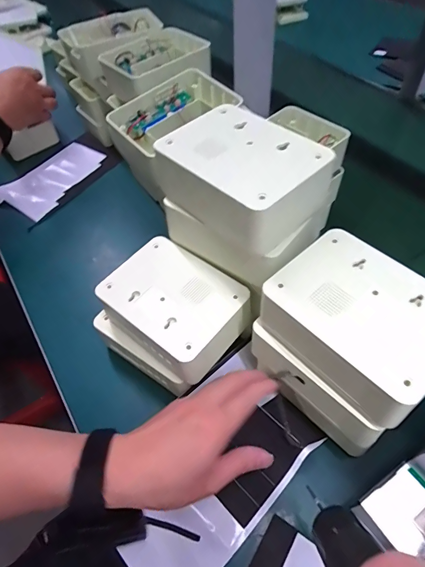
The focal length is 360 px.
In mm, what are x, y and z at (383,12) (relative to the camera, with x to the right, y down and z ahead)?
(478, -755, 1011)

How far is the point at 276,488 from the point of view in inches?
14.13

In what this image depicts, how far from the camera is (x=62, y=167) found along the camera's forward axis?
70.2cm

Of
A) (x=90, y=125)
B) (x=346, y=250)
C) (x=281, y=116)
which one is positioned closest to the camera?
(x=346, y=250)

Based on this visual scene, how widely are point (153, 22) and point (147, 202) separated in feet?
0.971

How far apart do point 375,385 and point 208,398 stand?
0.465 feet

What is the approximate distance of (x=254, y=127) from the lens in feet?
1.113

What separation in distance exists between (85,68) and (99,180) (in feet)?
0.609

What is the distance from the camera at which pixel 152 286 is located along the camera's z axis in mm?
380

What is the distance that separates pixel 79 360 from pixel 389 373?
0.671 metres

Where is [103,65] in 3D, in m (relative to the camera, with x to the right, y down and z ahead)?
(-0.166, -0.333, 0.555)

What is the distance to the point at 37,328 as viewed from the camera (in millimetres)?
709

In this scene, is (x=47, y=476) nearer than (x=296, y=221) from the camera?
Yes

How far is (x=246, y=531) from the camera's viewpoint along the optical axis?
341 millimetres

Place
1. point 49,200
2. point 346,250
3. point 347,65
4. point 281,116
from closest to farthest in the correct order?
point 346,250 < point 281,116 < point 49,200 < point 347,65

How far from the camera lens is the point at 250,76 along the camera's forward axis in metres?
0.496

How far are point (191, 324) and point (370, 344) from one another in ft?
0.527

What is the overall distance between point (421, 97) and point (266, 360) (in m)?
0.692

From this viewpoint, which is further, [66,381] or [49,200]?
[66,381]

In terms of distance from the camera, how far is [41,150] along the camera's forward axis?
2.403 feet

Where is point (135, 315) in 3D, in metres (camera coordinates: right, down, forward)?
(-0.077, 0.032, 0.361)

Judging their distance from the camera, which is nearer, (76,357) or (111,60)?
(111,60)

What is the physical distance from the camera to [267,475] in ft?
1.194
